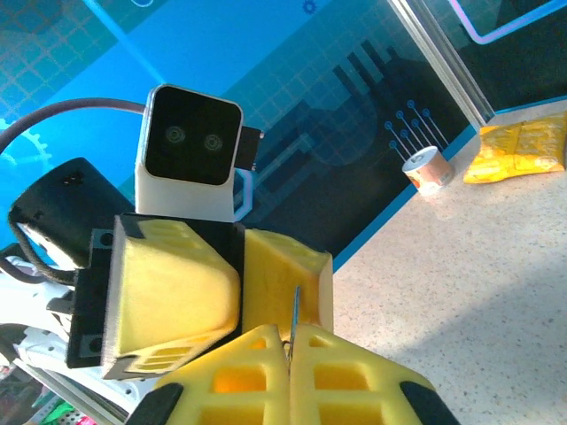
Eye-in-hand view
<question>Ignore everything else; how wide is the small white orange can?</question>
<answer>2.8 inches</answer>
